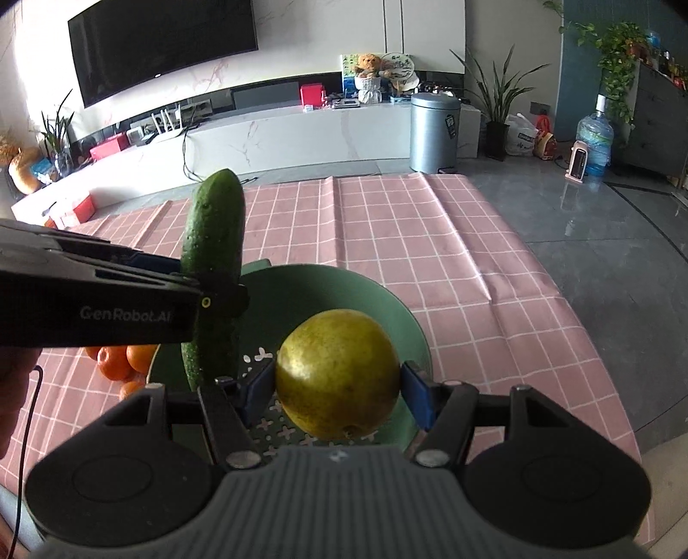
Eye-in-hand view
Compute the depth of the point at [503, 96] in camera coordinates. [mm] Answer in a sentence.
The point at [503, 96] sits 1503 mm from the camera.

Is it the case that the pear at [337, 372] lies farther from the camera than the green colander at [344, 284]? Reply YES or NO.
NO

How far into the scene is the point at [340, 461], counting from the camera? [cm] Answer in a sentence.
The point at [340, 461] is at a depth of 5.5 cm.

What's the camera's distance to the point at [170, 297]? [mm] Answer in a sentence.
The z-distance from the camera to the point at [170, 297] is 96 mm.

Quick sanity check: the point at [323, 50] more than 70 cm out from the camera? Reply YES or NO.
YES

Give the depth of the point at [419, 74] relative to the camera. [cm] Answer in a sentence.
The point at [419, 74] has a depth from the camera of 156.0 cm.

